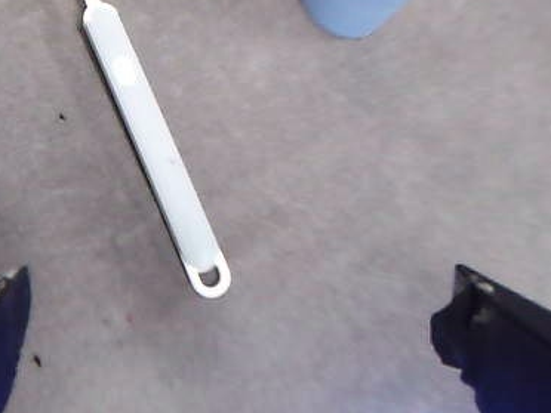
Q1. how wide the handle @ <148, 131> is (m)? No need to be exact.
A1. 0.02 m

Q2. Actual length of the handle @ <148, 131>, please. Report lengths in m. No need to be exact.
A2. 0.17 m

